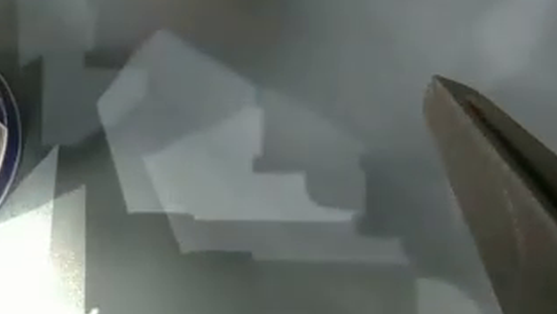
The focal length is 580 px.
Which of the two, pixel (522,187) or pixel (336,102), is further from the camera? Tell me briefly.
Pixel (336,102), by depth.
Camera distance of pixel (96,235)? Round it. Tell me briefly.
Depth: 15 cm.
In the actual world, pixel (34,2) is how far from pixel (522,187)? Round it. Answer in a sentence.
I get 14 cm.
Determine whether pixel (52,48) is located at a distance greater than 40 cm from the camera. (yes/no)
no
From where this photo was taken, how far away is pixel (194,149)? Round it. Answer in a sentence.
It's 16 cm away.
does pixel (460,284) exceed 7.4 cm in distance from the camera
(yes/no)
yes
